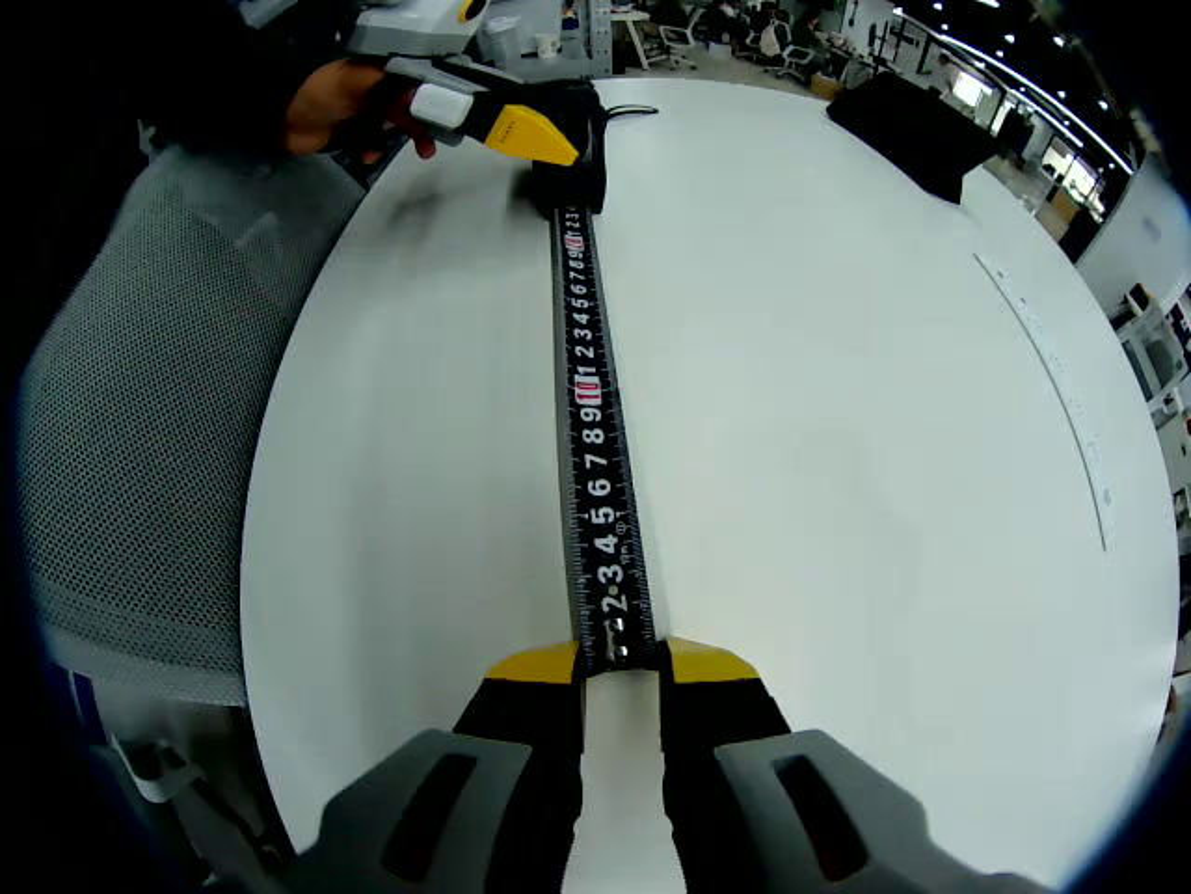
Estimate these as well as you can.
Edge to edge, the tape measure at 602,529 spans 24 mm.
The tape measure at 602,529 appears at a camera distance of 133 mm.
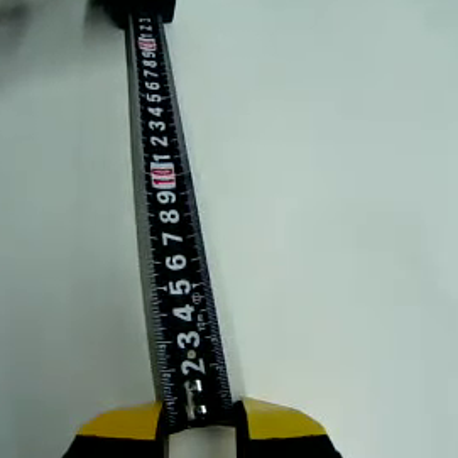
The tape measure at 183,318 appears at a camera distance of 129 mm.
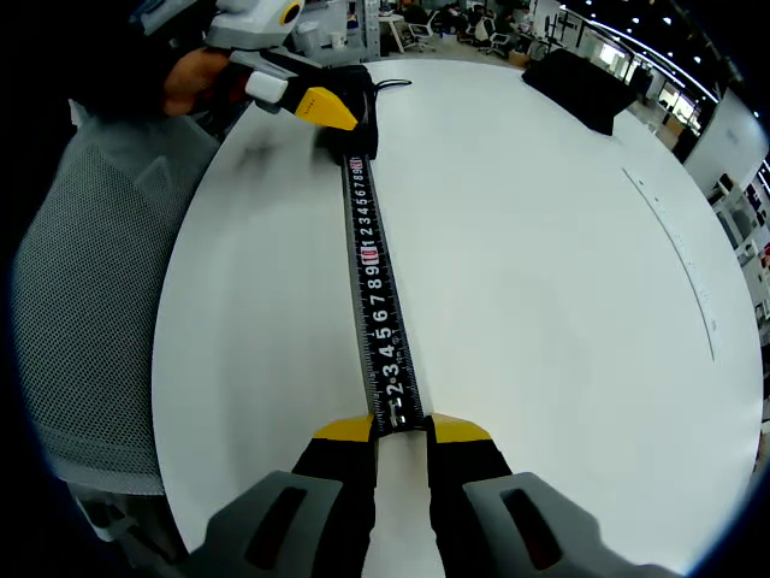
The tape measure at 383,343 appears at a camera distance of 133 mm.
